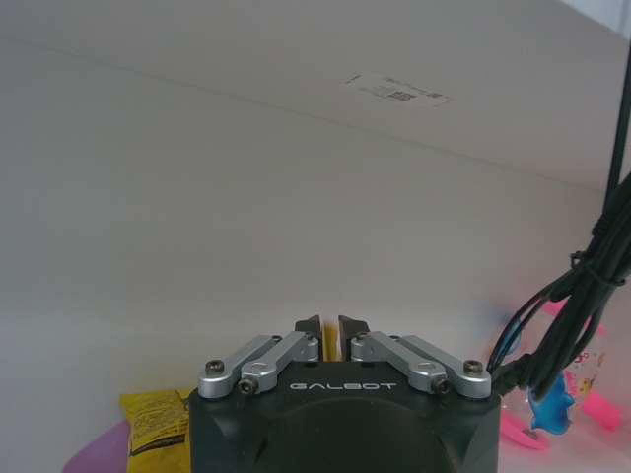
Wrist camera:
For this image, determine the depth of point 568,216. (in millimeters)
Point 568,216 sits about 597 mm away.
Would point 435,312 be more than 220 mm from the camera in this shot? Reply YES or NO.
YES.
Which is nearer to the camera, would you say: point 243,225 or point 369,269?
Looks like point 243,225.
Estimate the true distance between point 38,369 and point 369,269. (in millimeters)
I get 331 mm.
